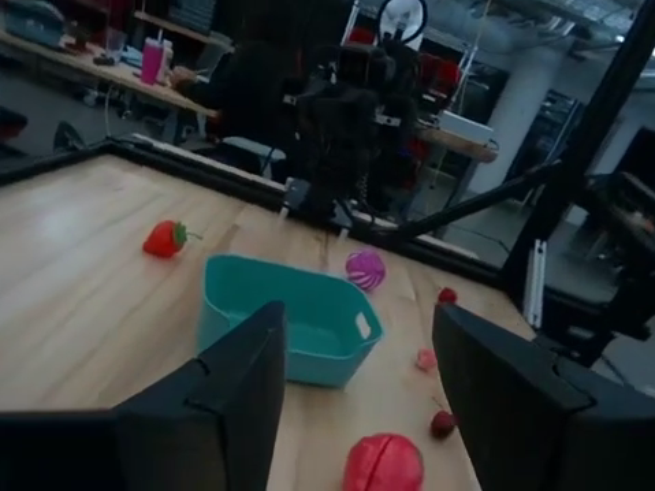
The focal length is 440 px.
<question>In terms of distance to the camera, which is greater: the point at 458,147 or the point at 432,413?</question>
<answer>The point at 458,147</answer>
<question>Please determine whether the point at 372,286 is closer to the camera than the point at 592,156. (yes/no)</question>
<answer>Yes</answer>
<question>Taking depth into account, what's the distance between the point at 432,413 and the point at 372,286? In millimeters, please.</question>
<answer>Approx. 229 millimetres</answer>
